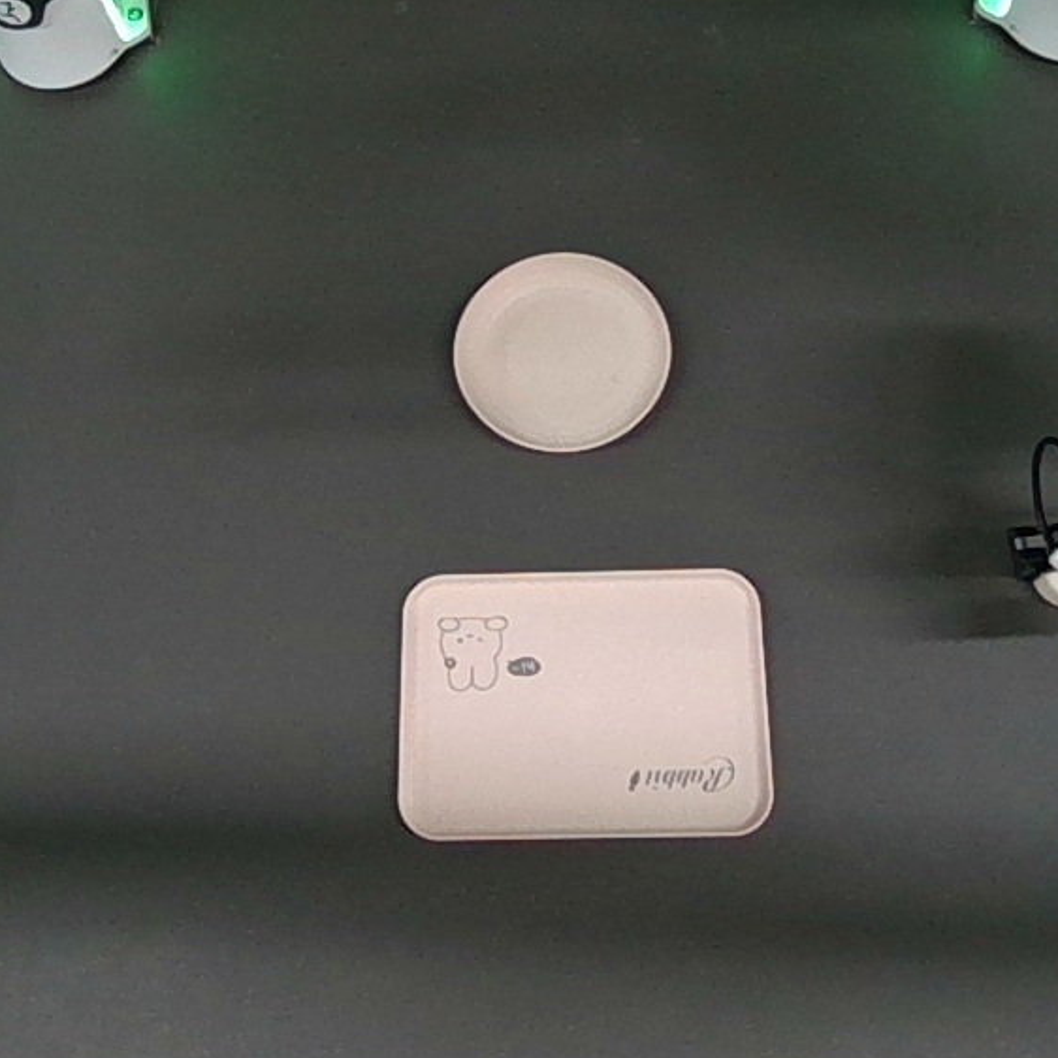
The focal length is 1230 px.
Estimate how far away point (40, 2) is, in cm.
116.6
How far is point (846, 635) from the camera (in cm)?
103.8
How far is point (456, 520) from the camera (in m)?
1.090
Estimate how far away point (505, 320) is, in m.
1.149
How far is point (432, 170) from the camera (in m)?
1.213
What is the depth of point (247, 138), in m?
1.239
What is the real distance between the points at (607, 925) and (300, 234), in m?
0.689
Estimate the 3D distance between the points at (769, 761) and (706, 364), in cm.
35.8
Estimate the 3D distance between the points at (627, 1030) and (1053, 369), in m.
0.674
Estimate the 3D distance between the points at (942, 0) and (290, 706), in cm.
94.5
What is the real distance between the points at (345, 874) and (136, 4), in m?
0.892
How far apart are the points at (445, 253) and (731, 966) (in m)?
0.676
